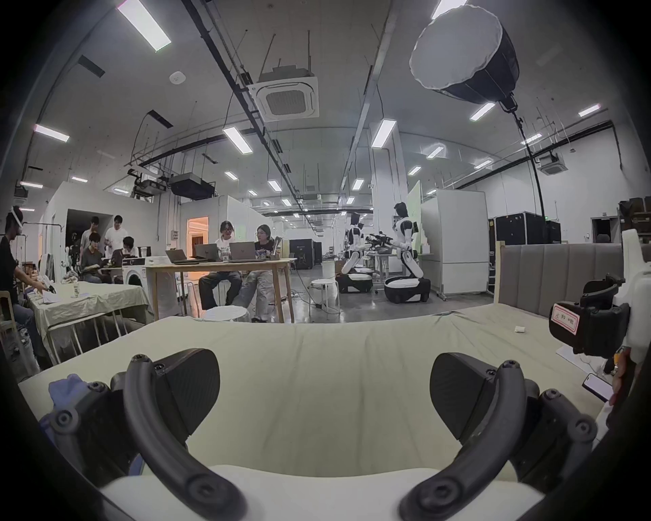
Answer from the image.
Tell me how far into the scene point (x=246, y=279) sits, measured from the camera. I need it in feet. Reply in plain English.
It's about 7.8 feet away.

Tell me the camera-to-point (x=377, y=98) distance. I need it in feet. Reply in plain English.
Roughly 12.7 feet from the viewpoint.

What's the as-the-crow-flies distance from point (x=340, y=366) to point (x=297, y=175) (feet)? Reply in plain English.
Around 31.2 feet.

